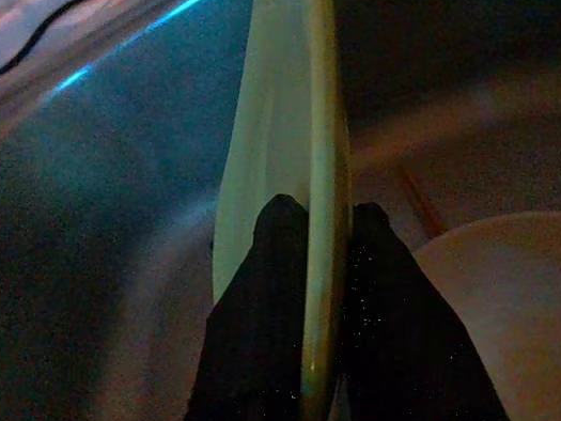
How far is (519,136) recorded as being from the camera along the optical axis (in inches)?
11.34

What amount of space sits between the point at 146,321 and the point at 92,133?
0.482 ft

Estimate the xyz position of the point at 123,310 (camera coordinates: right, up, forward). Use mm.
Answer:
(-121, -76, 335)

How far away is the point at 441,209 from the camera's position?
0.29 metres

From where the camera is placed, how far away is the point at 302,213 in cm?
8.4

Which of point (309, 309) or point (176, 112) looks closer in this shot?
point (309, 309)

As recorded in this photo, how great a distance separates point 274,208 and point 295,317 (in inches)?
1.12

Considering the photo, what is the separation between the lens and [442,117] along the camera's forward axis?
311 mm

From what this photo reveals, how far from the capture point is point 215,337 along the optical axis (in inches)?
2.53

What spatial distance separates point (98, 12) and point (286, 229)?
12.81 inches

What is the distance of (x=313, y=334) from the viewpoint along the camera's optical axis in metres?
0.06

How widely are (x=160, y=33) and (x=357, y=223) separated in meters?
0.24

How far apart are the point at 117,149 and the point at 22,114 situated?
0.06 m

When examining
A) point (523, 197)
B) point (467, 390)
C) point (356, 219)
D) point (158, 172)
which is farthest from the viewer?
point (158, 172)

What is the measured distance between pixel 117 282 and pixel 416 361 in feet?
1.03

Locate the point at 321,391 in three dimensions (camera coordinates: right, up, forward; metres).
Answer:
(0.006, -0.025, 0.061)

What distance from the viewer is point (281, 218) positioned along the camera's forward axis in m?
0.08

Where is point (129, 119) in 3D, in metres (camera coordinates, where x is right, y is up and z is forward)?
(-0.106, 0.064, 0.300)

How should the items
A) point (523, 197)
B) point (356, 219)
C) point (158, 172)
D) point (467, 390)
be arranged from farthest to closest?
point (158, 172), point (523, 197), point (356, 219), point (467, 390)

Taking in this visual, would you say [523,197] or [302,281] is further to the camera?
[523,197]

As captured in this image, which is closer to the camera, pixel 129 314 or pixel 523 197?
pixel 523 197

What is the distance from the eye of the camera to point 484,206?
27.9 centimetres

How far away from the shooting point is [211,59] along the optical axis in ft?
0.91
